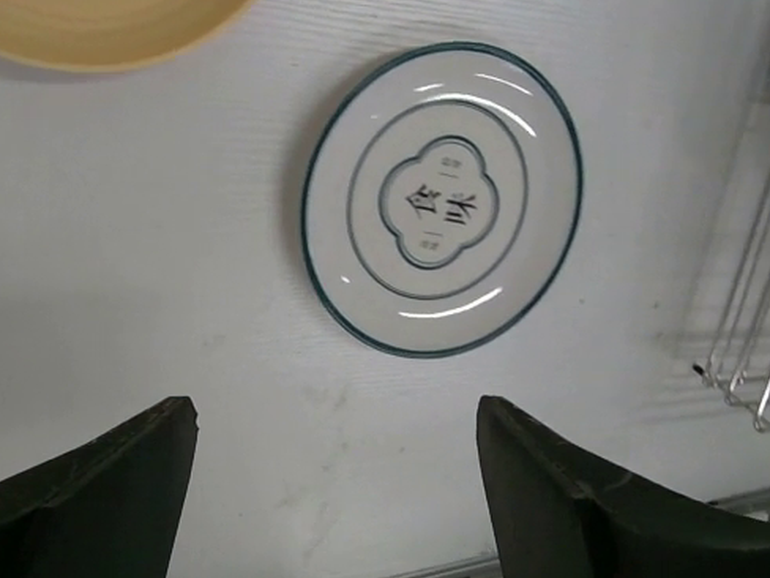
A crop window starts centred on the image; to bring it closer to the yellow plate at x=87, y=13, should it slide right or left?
left
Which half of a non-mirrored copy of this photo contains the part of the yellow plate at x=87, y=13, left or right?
left
